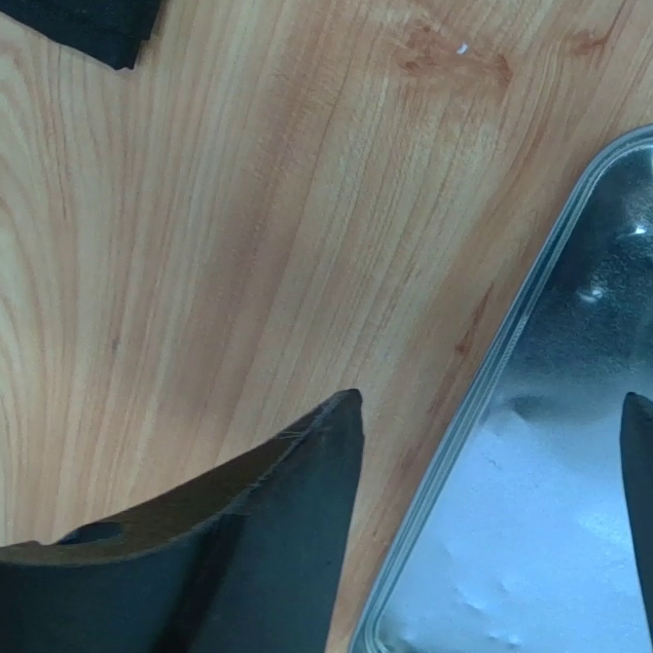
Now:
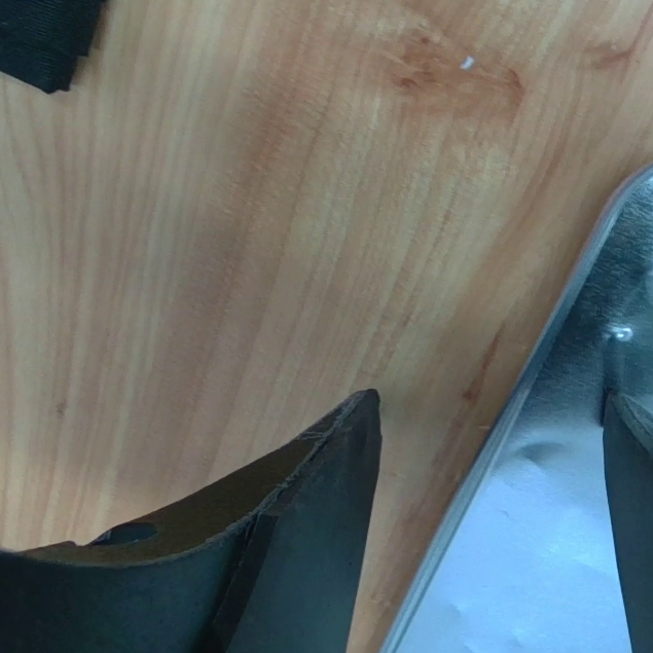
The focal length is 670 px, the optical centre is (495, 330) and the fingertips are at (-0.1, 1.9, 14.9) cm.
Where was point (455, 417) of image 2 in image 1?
[449, 368]
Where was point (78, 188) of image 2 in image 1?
[137, 152]
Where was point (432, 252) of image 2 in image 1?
[430, 216]
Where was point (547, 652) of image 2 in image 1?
[530, 600]
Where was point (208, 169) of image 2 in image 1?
[242, 138]
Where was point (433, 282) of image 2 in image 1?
[431, 243]
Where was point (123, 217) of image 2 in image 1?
[172, 178]
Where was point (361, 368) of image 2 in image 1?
[367, 319]
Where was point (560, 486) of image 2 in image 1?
[544, 440]
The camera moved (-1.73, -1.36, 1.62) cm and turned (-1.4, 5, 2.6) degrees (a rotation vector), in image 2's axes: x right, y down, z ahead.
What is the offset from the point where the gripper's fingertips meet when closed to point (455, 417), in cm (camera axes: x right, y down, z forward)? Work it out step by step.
Same point in image 1: (449, 368)
Lens distortion: small
Without the rotation = (449, 368) rotated by (1.4, -5, -2.6) degrees = (391, 355)
Disparity in x = 391 - 455 = -64 px
Pixels from centre = 391 - 495 = -104 px
Depth = (focal length · move right - pixels from centre · move ahead) / disparity = (670 · (-1.73) - (-104) · 1.62) / (-64) = (-1159.1 - (-168.48)) / (-64) = -990.62 / (-64) = 15.5 cm
Right of the camera = (x - centre x) · depth / focal length = (455 - 495) · 15.5 / 670 = -0.9 cm
Down from the camera = (y - centre y) · depth / focal length = (417 - 330) · 15.5 / 670 = 2.0 cm
From the fingertips = (right, down, depth) - fingertips = (-0.9, 2.0, 15.5) - (-0.1, 1.9, 14.9) = (-0.8, 0.1, 0.6) cm
Would closing now pinch that exact spot? yes
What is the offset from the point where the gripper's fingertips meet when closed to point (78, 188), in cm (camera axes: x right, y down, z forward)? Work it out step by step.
Same point in image 1: (137, 152)
Lens distortion: small
Without the rotation = (137, 152) rotated by (1.4, -5, -2.6) degrees = (46, 143)
Disparity in y = 143 - 188 = -45 px
Pixels from centre = 143 - 330 = -187 px
Depth = (focal length · move down - pixels from centre · move ahead) / disparity = (670 · (-1.36) - (-187) · 1.62) / (-45) = (-911.2 - (-302.94)) / (-45) = -608.26 / (-45) = 13.5 cm
Right of the camera = (x - centre x) · depth / focal length = (78 - 495) · 13.5 / 670 = -8.4 cm
Down from the camera = (y - centre y) · depth / focal length = (188 - 330) · 13.5 / 670 = -2.9 cm
From the fingertips = (right, down, depth) - fingertips = (-8.4, -2.9, 13.5) - (-0.1, 1.9, 14.9) = (-8.3, -4.8, -1.4) cm
Would closing now pinch that exact spot? no
